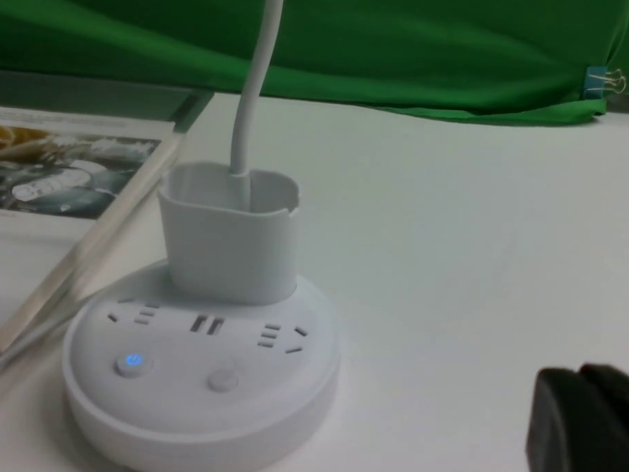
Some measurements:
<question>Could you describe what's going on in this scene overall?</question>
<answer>A white power outlet unit with socket slots and a glowing blue light sits on a pale tabletop, with a white cable rising from the cup-shaped piece on top. A printed picture lies to the left, and green fabric hangs across the back with a binder clip at the right. Part of a dark gripper shows in the bottom right corner.</answer>
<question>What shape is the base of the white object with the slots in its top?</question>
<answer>Round, like a thick disc</answer>
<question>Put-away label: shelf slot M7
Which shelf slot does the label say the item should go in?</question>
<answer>The item should go in shelf slot M7.</answer>
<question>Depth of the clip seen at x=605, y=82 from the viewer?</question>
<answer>610 mm</answer>
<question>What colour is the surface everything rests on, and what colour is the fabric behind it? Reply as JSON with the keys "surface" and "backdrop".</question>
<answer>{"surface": "white", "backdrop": "green"}</answer>
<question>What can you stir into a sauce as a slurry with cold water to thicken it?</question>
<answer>Cornstarch</answer>
